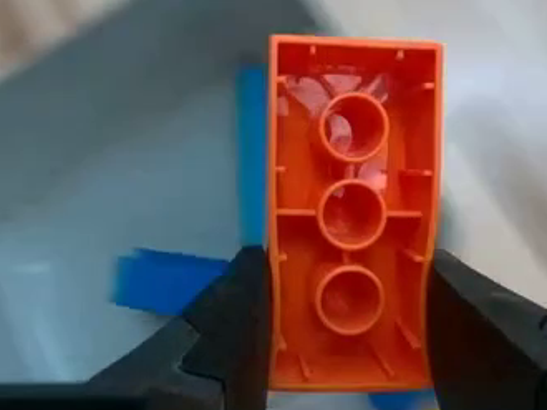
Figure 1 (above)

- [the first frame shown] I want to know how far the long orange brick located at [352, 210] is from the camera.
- 100 millimeters.
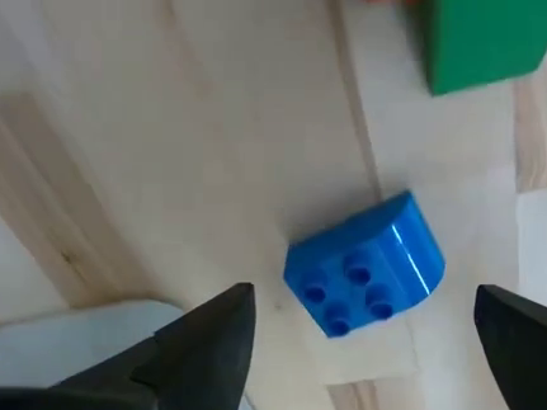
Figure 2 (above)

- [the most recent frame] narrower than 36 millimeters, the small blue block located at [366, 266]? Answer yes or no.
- No.
